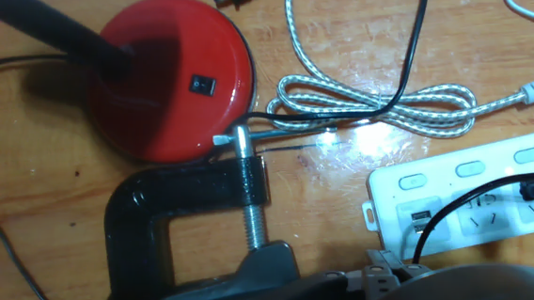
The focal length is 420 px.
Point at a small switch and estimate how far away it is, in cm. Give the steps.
Pixel: (201, 83)
Endpoints: (190, 82), (214, 88)
Apparent size = √((214 - 190)² + (88 - 82)²) = 25 px
True size ≈ 2.0 cm
Depth = focal length · true size / apparent size = 420 · 2.0 / 25 = 33.6 cm
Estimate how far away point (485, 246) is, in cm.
33.8
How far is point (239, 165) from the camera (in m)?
0.329
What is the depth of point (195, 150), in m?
0.343
